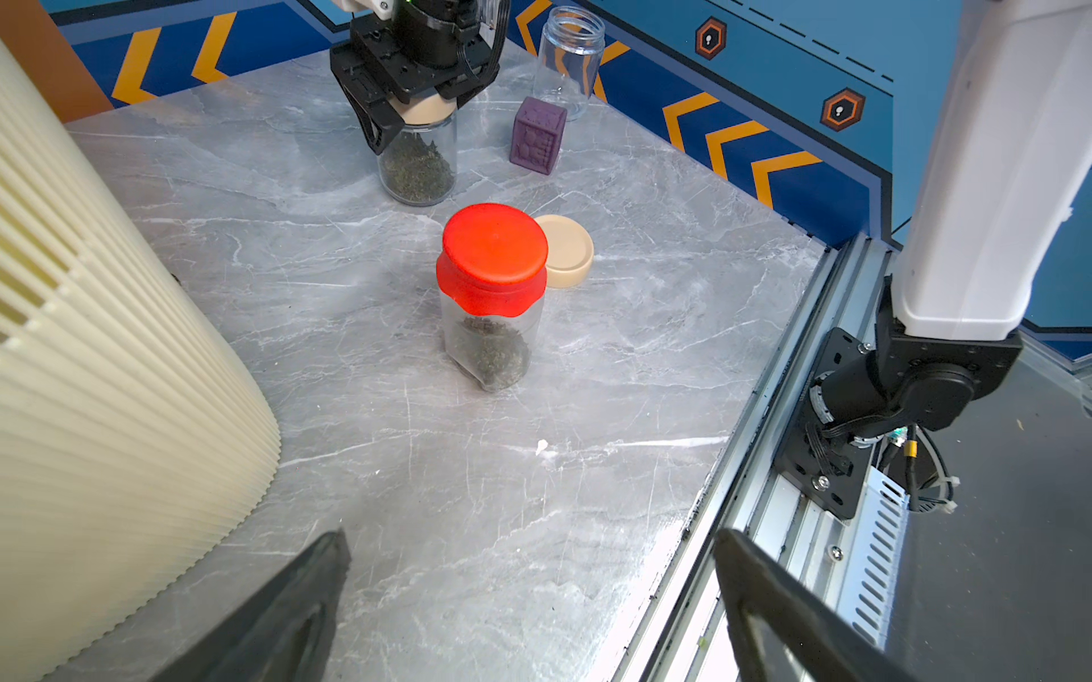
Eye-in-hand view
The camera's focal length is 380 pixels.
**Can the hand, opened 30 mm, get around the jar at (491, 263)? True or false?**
False.

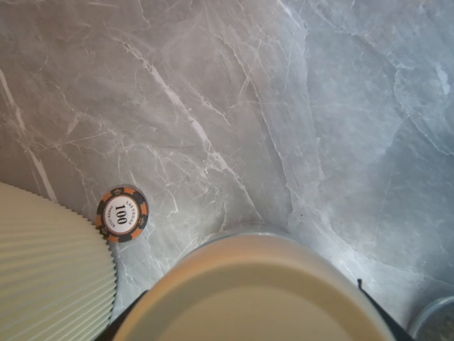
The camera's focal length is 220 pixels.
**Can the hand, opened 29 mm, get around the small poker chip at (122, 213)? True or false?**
False.

